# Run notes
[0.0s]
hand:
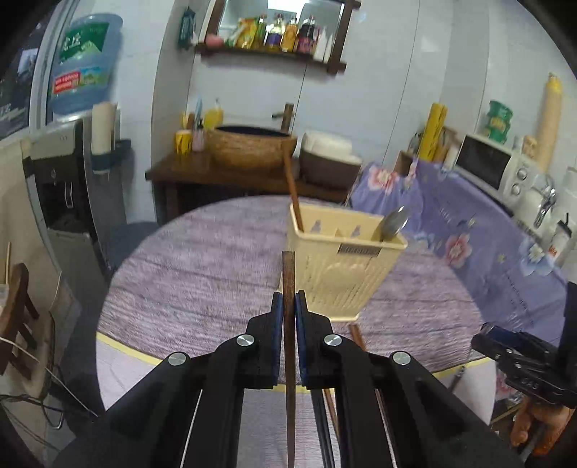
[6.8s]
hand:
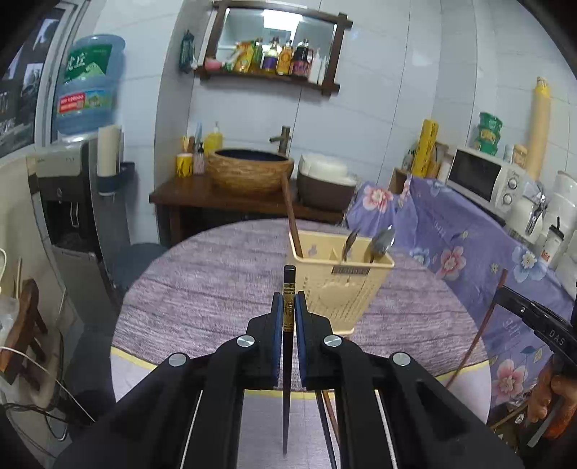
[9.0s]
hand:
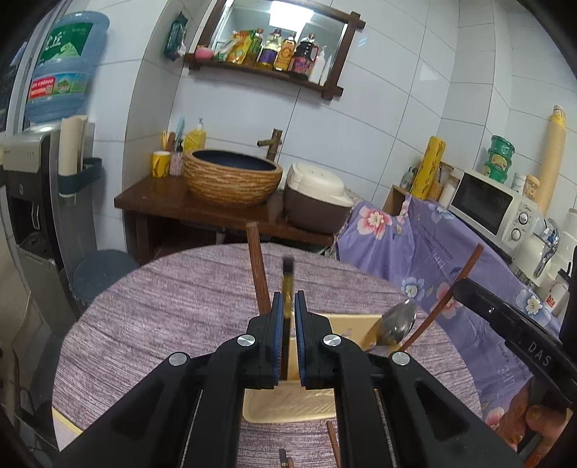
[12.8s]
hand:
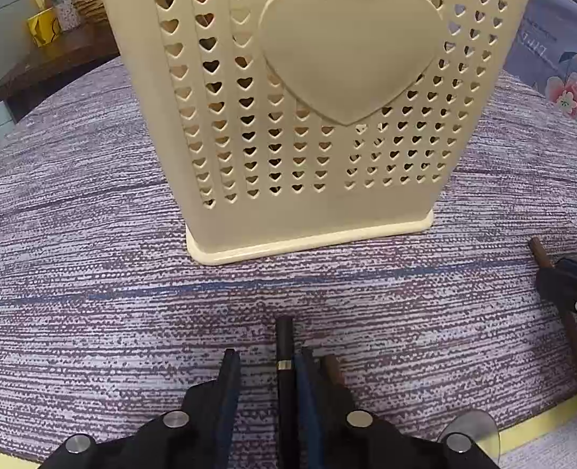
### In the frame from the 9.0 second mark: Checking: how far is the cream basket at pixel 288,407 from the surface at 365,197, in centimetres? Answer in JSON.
{"result_cm": 120.4}

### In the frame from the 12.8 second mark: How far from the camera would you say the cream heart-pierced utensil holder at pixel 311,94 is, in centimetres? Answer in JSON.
{"result_cm": 9.3}

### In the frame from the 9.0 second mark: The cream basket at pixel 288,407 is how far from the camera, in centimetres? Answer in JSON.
{"result_cm": 17.3}

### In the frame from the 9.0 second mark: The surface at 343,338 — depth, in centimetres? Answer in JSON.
{"result_cm": 7.8}

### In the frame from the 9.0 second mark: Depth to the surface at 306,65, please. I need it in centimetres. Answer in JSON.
{"result_cm": 71.8}

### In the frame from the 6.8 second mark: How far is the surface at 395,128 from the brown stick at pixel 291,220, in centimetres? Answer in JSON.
{"result_cm": 125.5}

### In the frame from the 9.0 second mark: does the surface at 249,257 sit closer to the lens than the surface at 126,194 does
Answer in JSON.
{"result": true}

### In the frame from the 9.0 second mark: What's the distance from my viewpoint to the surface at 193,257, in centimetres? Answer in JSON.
{"result_cm": 44.3}

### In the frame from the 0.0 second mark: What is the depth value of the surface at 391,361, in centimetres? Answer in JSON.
{"result_cm": 6.3}

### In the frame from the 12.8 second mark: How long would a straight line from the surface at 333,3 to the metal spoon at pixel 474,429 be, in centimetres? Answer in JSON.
{"result_cm": 15.8}

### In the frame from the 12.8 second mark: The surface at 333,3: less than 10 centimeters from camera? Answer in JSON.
{"result": true}

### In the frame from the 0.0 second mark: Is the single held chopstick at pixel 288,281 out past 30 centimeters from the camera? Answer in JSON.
{"result": false}

